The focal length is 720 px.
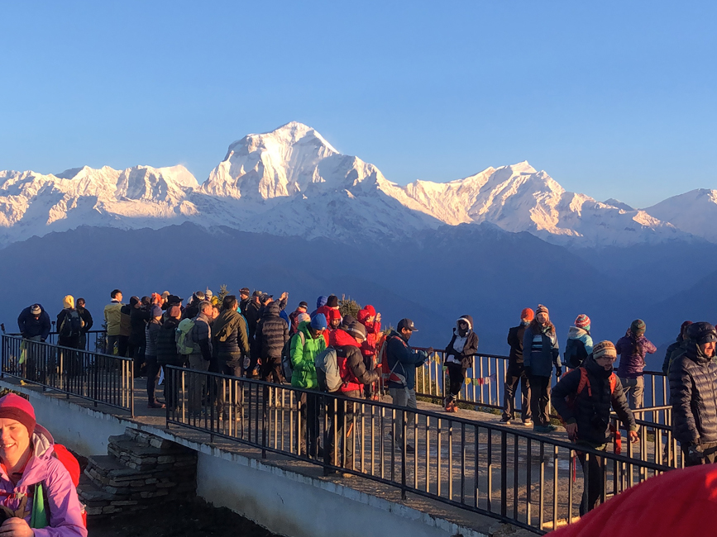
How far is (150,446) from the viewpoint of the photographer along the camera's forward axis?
10999 mm

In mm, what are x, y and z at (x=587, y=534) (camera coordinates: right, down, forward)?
(424, 492, 1324)

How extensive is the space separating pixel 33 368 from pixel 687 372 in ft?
46.0

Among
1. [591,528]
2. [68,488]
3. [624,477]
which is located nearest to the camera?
[591,528]

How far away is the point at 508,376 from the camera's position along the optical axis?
11.2m

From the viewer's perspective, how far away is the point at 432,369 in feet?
56.0

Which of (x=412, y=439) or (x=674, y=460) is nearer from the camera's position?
(x=674, y=460)

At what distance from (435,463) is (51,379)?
9.51m

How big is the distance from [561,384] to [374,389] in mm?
7220

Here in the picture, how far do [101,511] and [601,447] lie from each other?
728 centimetres

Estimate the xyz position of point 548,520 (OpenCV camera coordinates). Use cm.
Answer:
(176, 233, 662)

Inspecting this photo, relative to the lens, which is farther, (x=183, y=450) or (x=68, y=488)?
(x=183, y=450)

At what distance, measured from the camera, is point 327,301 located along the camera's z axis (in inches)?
524

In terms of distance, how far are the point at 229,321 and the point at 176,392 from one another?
1.34 metres

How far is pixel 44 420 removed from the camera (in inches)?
608

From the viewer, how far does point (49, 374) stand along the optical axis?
15.3 meters

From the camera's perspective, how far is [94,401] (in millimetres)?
13272

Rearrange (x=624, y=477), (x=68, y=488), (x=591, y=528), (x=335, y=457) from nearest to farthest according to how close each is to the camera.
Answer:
(x=591, y=528), (x=68, y=488), (x=624, y=477), (x=335, y=457)

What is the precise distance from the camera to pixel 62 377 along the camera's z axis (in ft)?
48.7

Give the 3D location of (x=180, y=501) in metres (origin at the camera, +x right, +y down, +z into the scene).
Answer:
(-2.65, 3.48, 10.82)

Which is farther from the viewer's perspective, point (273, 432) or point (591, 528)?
point (273, 432)

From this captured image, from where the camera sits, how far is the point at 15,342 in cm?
1683

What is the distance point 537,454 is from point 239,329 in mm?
4962
